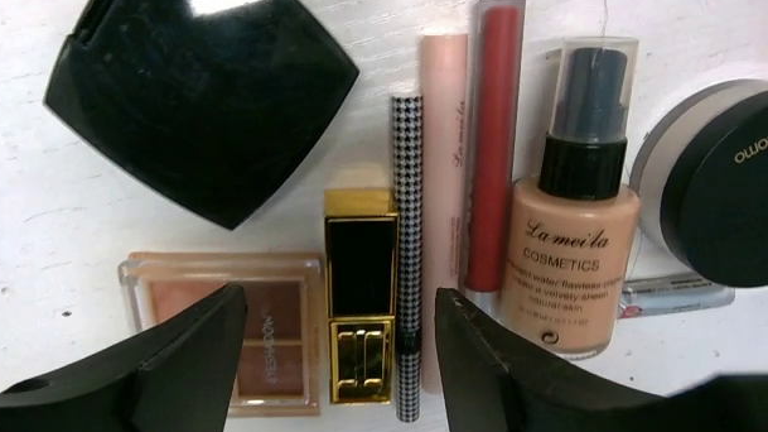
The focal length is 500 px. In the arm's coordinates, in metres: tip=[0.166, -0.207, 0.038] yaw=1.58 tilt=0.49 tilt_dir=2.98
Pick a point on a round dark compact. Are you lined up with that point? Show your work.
Round dark compact: pixel (699, 177)
Where the gripper would land: (335, 280)
Gap right in the image ≈ 0.106 m
Gap up in the image ≈ 0.036 m
Image right, in the arm's axes = (cos(yaw), sin(yaw)) = (cos(1.58), sin(1.58)) = (-0.009, 1.000)
Image up, in the arm's axes = (-sin(yaw), cos(yaw)) = (-1.000, -0.009)
Move = gap right × image right + gap up × image up = 0.106 × (-0.009, 1.000) + 0.036 × (-1.000, -0.009) = (-0.037, 0.106) m
Target = tip + move = (0.166, -0.207) + (-0.037, 0.106) = (0.129, -0.101) m
Distance to move = √((-0.037)² + 0.106²) = 0.112 m
Lined up (within 0.02 m)? 0.112 ≥ 0.02, so no
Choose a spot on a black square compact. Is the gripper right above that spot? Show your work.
Black square compact: pixel (197, 73)
Where the gripper would land: (335, 280)
Gap right in the image ≈ -0.035 m
Gap up in the image ≈ 0.064 m
Image right, in the arm's axes = (cos(yaw), sin(yaw)) = (cos(1.58), sin(1.58)) = (-0.009, 1.000)
Image up, in the arm's axes = (-sin(yaw), cos(yaw)) = (-1.000, -0.009)
Move = gap right × image right + gap up × image up = -0.035 × (-0.009, 1.000) + 0.064 × (-1.000, -0.009) = (-0.064, -0.036) m
Target = tip + move = (0.166, -0.207) + (-0.064, -0.036) = (0.102, -0.243) m
Distance to move = √((-0.064)² + (-0.036)²) = 0.073 m
Lined up (within 0.02 m)? 0.073 ≥ 0.02, so no
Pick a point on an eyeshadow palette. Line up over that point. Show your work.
Eyeshadow palette: pixel (164, 282)
Where the gripper would land: (335, 280)
Gap right in the image ≈ -0.060 m
Gap up in the image ≈ -0.007 m
Image right, in the arm's axes = (cos(yaw), sin(yaw)) = (cos(1.58), sin(1.58)) = (-0.009, 1.000)
Image up, in the arm's axes = (-sin(yaw), cos(yaw)) = (-1.000, -0.009)
Move = gap right × image right + gap up × image up = -0.060 × (-0.009, 1.000) + (-0.007) × (-1.000, -0.009) = (0.008, -0.060) m
Target = tip + move = (0.166, -0.207) + (0.008, -0.060) = (0.174, -0.267) m
Distance to move = √(0.008² + (-0.060)²) = 0.061 m
Already lined up (within 0.02 m)? 0.061 ≥ 0.02, so no
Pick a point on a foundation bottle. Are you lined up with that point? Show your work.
Foundation bottle: pixel (573, 217)
Where the gripper would land: (335, 280)
Gap right in the image ≈ 0.067 m
Gap up in the image ≈ 0.025 m
Image right, in the arm's axes = (cos(yaw), sin(yaw)) = (cos(1.58), sin(1.58)) = (-0.009, 1.000)
Image up, in the arm's axes = (-sin(yaw), cos(yaw)) = (-1.000, -0.009)
Move = gap right × image right + gap up × image up = 0.067 × (-0.009, 1.000) + 0.025 × (-1.000, -0.009) = (-0.026, 0.067) m
Target = tip + move = (0.166, -0.207) + (-0.026, 0.067) = (0.140, -0.140) m
Distance to move = √((-0.026)² + 0.067²) = 0.072 m
Lined up (within 0.02 m)? 0.072 ≥ 0.02, so no
